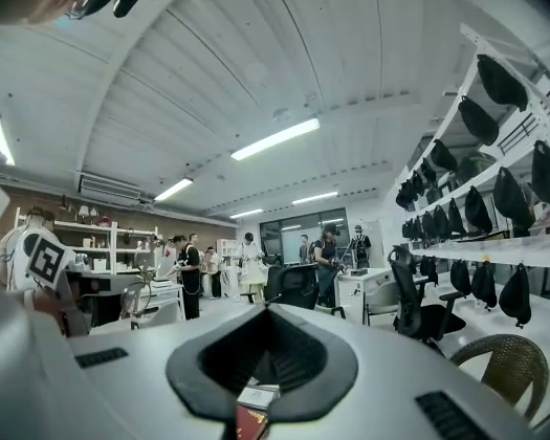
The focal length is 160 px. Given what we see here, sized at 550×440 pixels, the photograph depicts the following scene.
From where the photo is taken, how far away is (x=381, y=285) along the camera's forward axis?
1364 millimetres

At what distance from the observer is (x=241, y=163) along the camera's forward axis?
2843 millimetres

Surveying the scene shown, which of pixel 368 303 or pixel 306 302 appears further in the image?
pixel 368 303

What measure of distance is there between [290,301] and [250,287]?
6.872ft

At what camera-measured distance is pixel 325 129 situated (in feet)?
7.058

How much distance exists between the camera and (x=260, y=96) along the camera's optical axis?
5.076 feet

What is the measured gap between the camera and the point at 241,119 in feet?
6.076

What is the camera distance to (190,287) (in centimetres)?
240.6

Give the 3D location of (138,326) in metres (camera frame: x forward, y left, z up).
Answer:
(0.951, 1.200, -0.929)

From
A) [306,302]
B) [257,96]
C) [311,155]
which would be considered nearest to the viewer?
[306,302]

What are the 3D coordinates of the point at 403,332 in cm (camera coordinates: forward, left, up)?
(91.9, -107.3, -91.0)

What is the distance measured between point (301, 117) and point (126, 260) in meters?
4.154

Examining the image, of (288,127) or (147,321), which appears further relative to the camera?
(288,127)

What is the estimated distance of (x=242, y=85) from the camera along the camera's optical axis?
4.504 feet

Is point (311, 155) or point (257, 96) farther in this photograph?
point (311, 155)

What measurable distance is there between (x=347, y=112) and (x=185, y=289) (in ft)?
11.777

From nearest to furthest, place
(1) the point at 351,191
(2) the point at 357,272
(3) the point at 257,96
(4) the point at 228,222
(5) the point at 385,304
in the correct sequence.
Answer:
(5) the point at 385,304, (3) the point at 257,96, (2) the point at 357,272, (1) the point at 351,191, (4) the point at 228,222

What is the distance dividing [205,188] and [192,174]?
734mm

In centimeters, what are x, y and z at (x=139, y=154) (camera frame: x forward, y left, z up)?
(199.6, 217.8, 109.4)

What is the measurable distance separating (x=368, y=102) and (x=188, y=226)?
4.977 meters

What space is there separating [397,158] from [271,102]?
2.933 m

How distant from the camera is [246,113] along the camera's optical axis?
1765 millimetres

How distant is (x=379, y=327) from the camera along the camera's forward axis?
5.571ft
